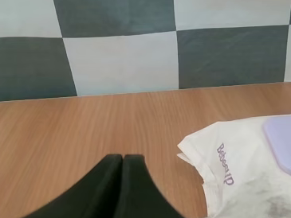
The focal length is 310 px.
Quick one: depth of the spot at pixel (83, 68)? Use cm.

44.3 centimeters

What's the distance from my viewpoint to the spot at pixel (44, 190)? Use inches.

12.4 inches

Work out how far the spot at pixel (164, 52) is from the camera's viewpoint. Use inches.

16.8 inches

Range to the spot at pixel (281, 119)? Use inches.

9.8 inches

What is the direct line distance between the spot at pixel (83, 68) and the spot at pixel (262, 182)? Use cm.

30.7 centimeters

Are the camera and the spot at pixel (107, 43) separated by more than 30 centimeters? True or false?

true

